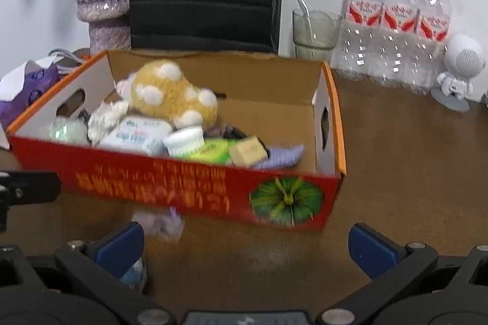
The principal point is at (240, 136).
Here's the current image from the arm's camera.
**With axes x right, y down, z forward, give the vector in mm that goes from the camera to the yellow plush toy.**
(-90, -64, 307)

